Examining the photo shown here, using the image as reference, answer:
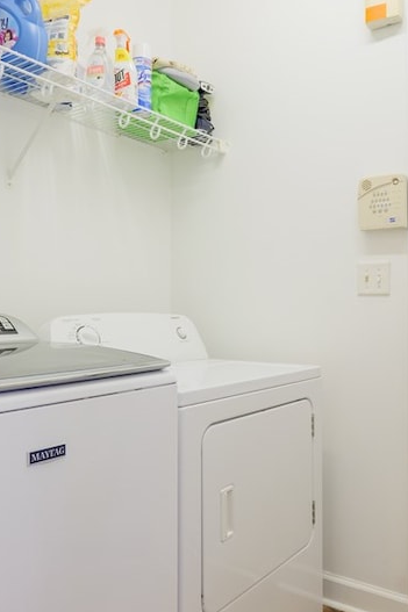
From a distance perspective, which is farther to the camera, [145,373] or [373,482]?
[373,482]

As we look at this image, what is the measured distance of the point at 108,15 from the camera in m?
2.20

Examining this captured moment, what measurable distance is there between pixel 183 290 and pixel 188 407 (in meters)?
1.22

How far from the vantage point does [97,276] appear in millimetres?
2181

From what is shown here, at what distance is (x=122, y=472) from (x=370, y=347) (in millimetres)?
1112

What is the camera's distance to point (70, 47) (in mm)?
1724

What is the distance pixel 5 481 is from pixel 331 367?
134 centimetres

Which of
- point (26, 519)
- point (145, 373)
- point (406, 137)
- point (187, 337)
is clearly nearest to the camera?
point (26, 519)

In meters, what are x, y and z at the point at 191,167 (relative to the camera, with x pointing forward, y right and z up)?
(2.45, -0.05, 0.62)

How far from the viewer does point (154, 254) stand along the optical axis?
245cm

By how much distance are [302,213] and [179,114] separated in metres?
0.62

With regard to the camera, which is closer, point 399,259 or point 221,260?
point 399,259

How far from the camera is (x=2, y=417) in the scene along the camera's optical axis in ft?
2.99

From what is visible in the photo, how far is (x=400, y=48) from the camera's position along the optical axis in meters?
1.82

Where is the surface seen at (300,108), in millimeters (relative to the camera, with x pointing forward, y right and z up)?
(2091, 377, 767)

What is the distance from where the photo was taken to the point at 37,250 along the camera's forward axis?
197 centimetres

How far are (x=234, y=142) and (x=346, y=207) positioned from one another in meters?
0.62

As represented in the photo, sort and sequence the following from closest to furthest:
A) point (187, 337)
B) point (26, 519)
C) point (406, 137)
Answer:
point (26, 519) < point (406, 137) < point (187, 337)

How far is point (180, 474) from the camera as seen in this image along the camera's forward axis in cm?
128

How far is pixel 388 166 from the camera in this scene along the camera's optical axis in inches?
72.9

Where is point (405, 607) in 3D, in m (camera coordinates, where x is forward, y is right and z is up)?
(1.80, 0.68, -1.01)

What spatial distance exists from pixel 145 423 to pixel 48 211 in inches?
43.9
